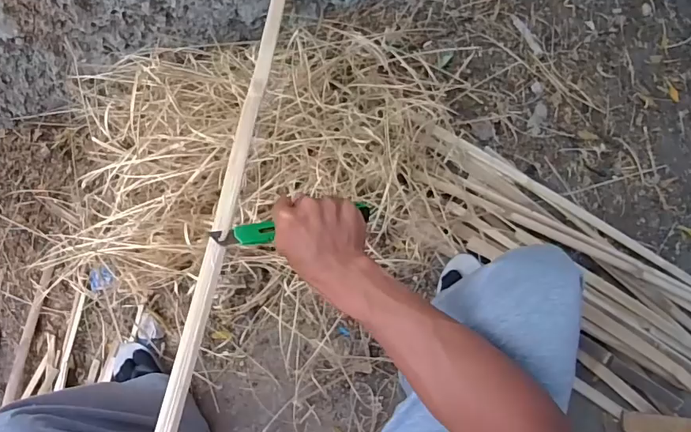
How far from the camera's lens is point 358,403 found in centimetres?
83.4

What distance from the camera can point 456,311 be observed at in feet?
1.625

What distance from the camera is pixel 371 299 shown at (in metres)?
0.451

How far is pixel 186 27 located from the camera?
0.945 meters

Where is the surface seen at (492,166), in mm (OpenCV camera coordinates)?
(304, -86, 963)

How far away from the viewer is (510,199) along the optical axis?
0.913 meters

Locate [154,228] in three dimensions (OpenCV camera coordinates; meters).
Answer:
(-0.326, 0.027, 0.797)

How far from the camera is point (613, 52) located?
1.112 m

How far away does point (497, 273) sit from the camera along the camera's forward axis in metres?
0.465

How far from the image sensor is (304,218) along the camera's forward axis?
0.464 meters

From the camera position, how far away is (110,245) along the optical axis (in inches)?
31.83

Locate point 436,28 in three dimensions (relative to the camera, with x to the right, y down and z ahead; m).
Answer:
(0.228, -0.408, 1.054)
